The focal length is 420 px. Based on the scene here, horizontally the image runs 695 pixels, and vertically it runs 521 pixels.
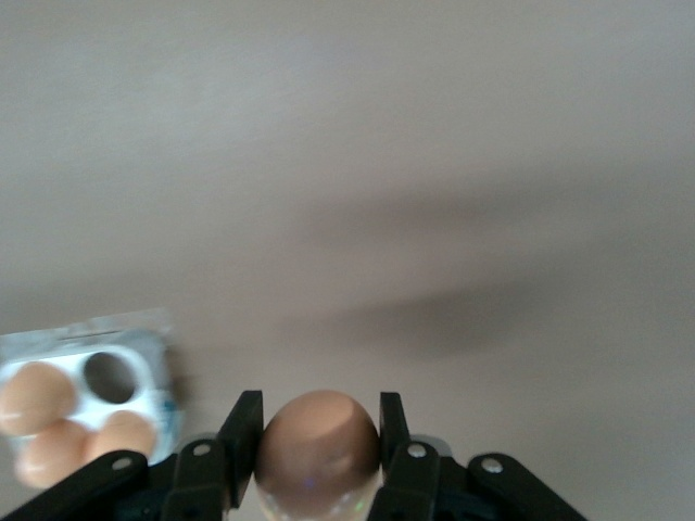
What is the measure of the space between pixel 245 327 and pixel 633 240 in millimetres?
282

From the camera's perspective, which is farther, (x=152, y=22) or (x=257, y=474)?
(x=152, y=22)

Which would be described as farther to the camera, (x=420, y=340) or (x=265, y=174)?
(x=420, y=340)

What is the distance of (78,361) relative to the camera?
277 millimetres

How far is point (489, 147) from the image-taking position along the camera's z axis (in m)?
0.275

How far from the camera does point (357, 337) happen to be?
1.014 feet

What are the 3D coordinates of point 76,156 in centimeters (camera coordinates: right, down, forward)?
(-18.1, -7.0, 27.5)

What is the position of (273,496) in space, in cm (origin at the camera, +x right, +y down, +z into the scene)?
(-2.5, 7.5, 13.4)

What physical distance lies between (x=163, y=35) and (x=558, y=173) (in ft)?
0.878

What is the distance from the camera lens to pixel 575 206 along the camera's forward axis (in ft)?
0.934

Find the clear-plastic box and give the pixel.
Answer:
(87,389)

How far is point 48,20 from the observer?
254 millimetres

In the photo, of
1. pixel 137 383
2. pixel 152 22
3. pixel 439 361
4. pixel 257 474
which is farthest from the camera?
pixel 439 361

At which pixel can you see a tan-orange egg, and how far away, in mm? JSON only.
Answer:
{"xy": [317, 443], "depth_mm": 138}

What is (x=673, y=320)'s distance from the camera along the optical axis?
306 millimetres

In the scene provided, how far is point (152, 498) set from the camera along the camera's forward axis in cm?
10.4

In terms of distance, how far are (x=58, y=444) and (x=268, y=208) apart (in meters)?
0.211

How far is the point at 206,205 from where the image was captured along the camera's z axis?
0.284 m

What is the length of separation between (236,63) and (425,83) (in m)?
0.119
